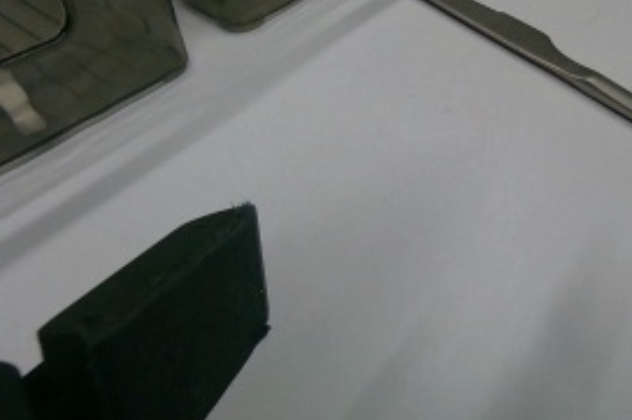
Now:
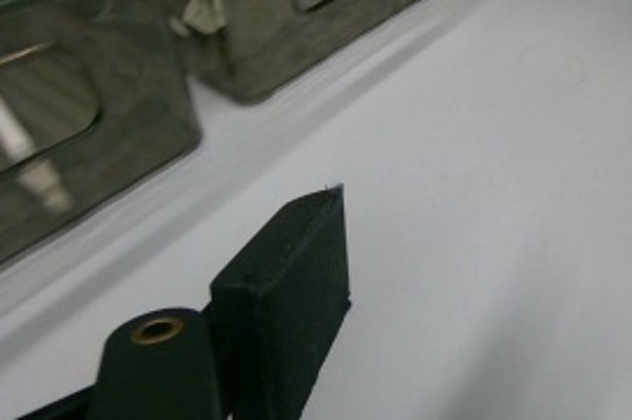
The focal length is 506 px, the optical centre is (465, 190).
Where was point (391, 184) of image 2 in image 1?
[391, 118]
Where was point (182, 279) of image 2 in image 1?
[166, 208]
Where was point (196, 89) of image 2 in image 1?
[181, 12]
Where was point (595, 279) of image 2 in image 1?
[606, 220]
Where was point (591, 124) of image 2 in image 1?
[603, 64]
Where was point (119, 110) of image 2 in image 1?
[94, 21]
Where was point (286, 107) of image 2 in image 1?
[280, 36]
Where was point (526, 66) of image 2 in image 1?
[536, 3]
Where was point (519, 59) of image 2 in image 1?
out of view
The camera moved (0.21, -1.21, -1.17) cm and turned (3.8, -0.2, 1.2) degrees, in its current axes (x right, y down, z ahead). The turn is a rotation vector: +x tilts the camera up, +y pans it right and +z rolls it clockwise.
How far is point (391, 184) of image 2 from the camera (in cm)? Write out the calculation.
Same point in image 1: (391, 118)
Lens distortion: small
Corrected for the turn = (391, 118) rotated by (-3.8, 0.2, -1.2) degrees = (392, 154)
Shift in y = 154 − 184 = -30 px
Pixels from centre = 154 − 190 = -36 px
Depth = (focal length × move down − pixels from centre × move ahead) ÷ shift = (506 × (-1.21) − (-36) × (-1.17)) ÷ (-30) = (-612.26 − 42.12) ÷ (-30) = -654.38 ÷ (-30) = 21.8 cm
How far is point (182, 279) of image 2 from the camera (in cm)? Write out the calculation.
Same point in image 1: (166, 208)
Lens distortion: small
Corrected for the turn = (166, 208) rotated by (-3.8, 0.2, -1.2) degrees = (168, 248)
Shift in y = 248 − 279 = -31 px
Pixels from centre = 248 − 190 = 58 px
Depth = (focal length × move down − pixels from centre × move ahead) ÷ shift = (506 × (-1.21) − 58 × (-1.17)) ÷ (-31) = (-612.26 − (-67.86)) ÷ (-31) = -544.4 ÷ (-31) = 17.6 cm
